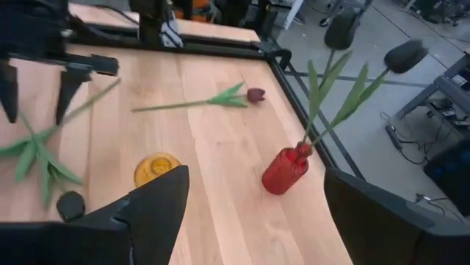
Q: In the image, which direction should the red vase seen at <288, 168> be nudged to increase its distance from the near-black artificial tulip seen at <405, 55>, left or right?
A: left
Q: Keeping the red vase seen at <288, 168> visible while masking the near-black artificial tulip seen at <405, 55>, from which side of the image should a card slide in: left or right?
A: right
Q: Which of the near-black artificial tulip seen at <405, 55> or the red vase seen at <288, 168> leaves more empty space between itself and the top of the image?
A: the red vase
